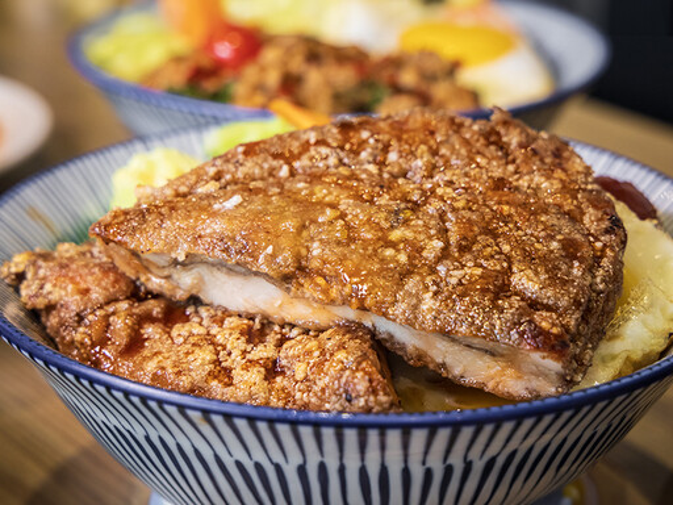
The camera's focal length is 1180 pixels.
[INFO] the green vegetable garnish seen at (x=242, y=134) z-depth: 38.2 cm.
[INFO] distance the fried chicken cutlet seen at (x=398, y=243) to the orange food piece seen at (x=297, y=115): 11.2 cm.
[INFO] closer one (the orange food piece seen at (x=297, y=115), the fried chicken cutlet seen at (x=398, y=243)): The fried chicken cutlet.
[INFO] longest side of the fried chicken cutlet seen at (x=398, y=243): 12.3 cm.
